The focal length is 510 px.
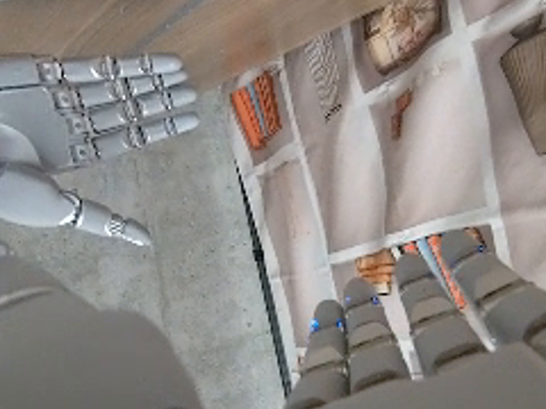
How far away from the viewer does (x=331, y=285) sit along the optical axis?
91.4 cm

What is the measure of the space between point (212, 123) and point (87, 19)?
1.694 feet

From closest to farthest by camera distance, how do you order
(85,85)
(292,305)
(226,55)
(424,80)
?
(85,85) < (424,80) < (226,55) < (292,305)

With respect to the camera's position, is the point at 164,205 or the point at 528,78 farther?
the point at 164,205

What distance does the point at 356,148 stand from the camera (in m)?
0.803

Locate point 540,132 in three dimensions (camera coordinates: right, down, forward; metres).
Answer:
(0.302, -0.073, 0.557)

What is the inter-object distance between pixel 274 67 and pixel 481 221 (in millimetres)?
481

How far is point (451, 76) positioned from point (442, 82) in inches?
0.56

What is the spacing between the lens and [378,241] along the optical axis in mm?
786

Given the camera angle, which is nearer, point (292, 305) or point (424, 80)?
point (424, 80)

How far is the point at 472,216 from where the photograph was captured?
2.122 feet

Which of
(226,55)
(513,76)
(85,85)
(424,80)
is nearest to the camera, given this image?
(85,85)

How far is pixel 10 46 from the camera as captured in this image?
0.641m

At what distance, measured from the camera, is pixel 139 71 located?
0.483 metres

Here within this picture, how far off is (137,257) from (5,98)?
618mm

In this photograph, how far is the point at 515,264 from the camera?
1.975 feet

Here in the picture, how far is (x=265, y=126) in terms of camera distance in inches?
39.59

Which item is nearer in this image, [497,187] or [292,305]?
[497,187]

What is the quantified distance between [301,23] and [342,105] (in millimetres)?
141

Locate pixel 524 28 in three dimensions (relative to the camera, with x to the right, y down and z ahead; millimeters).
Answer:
(281, -178, 562)

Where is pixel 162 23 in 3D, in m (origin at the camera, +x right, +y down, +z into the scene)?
(-0.131, -0.199, 0.648)

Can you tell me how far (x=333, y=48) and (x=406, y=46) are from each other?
0.147 metres

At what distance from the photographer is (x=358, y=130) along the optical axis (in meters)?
0.793
